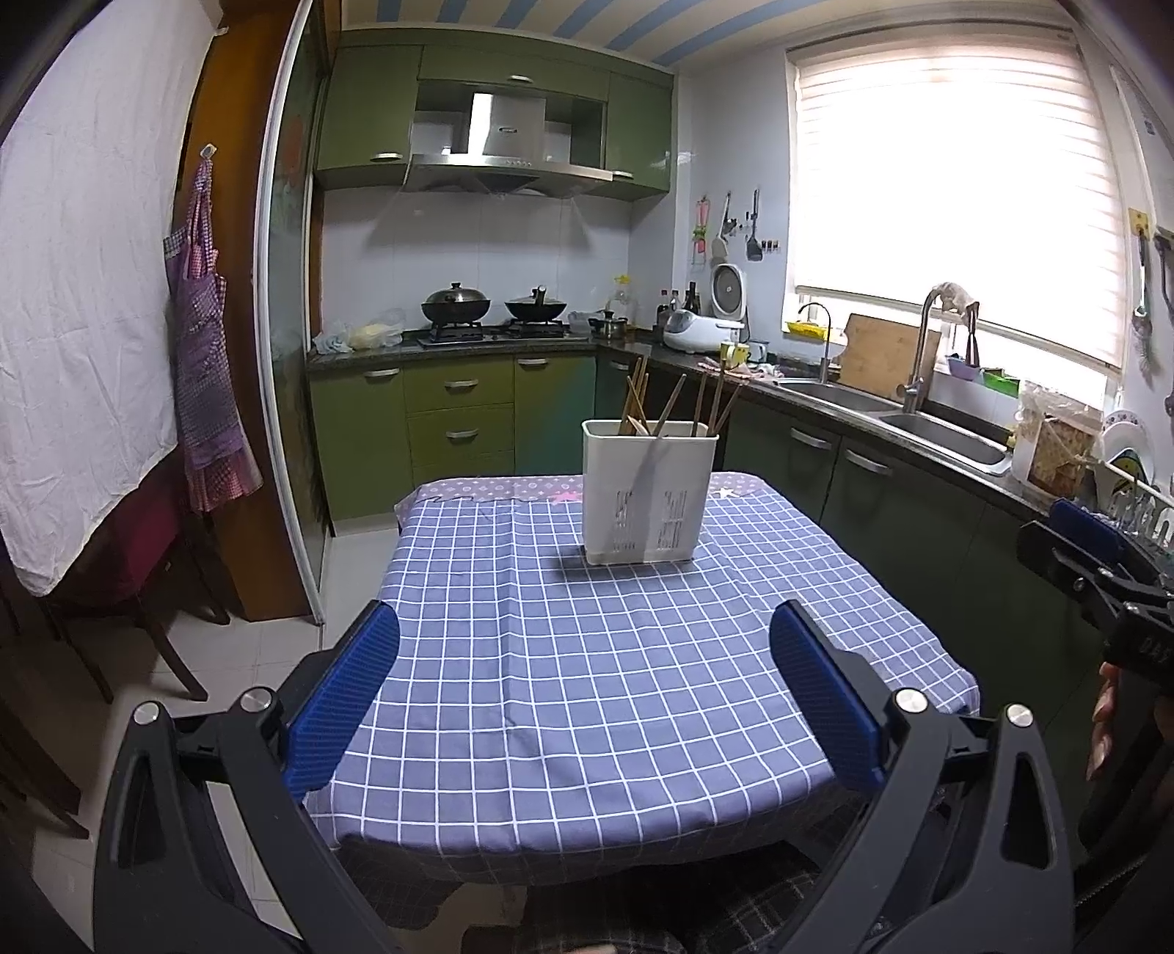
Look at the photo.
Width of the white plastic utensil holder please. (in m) 0.14m
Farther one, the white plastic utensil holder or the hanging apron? the hanging apron
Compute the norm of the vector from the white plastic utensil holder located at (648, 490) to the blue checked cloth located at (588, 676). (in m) 0.21m
